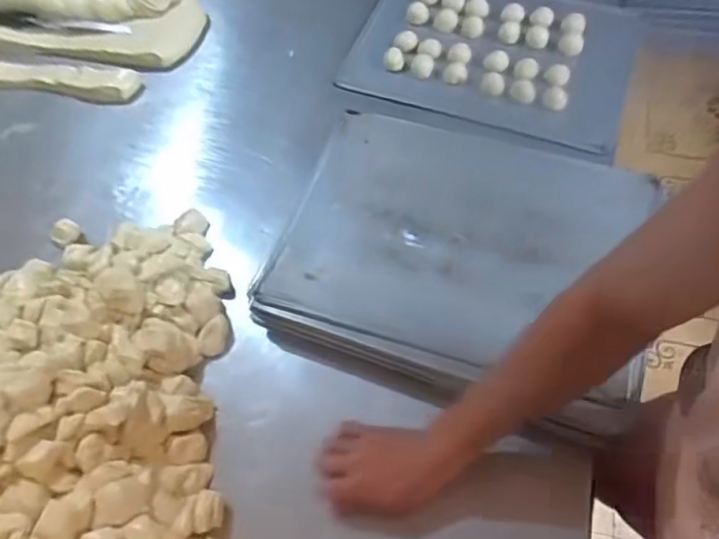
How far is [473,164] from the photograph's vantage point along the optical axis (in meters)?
0.772

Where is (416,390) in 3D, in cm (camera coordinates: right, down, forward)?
(7.0, 14.8, 66.7)

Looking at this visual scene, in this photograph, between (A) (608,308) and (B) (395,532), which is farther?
(B) (395,532)

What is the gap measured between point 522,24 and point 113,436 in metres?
0.879

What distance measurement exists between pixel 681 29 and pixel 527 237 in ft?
5.178

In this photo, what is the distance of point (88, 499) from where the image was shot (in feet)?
1.839

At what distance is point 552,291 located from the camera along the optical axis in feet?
2.167

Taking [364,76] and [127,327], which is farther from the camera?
[364,76]

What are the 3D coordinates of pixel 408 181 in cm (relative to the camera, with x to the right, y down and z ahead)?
(6.8, -12.1, 76.6)

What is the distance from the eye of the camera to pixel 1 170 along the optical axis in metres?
0.910

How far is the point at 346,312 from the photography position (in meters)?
0.663

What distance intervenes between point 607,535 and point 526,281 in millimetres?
978

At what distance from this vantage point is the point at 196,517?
580mm

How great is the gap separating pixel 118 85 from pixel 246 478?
0.666 meters

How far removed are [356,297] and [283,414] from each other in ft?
0.559

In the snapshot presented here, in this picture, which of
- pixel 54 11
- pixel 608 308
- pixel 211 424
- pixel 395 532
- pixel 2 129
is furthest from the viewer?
pixel 54 11

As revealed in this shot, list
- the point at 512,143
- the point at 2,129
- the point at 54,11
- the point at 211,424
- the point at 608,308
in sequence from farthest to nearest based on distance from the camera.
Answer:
the point at 54,11 > the point at 2,129 > the point at 512,143 > the point at 211,424 > the point at 608,308

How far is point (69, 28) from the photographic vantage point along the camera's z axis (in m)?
1.028

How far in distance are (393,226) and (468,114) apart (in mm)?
262

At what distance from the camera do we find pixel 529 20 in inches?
37.50

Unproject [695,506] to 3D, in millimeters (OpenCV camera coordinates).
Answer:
(296, 209, 469)

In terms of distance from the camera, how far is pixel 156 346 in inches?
25.87

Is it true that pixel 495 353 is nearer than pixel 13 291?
Yes
